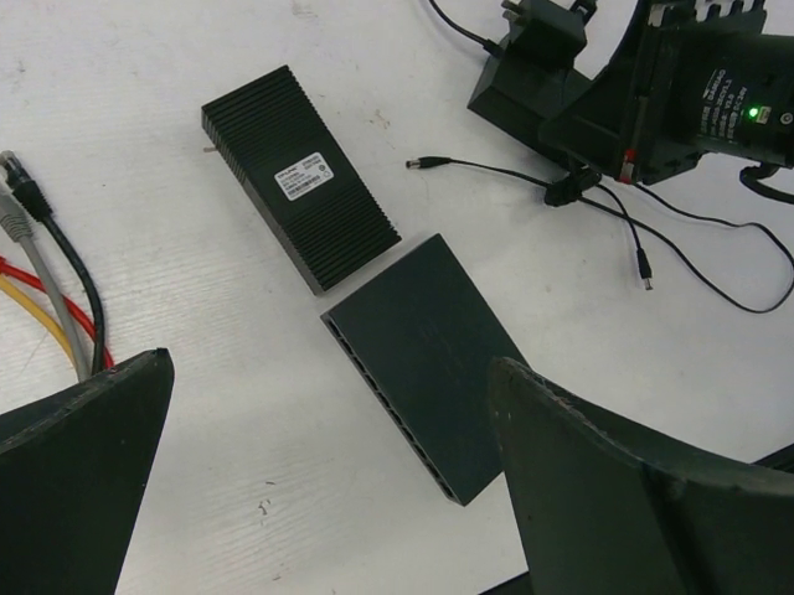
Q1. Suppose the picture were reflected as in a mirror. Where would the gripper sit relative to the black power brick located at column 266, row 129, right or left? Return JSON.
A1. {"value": "left"}

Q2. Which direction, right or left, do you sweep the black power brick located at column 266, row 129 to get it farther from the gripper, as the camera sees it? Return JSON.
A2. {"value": "left"}

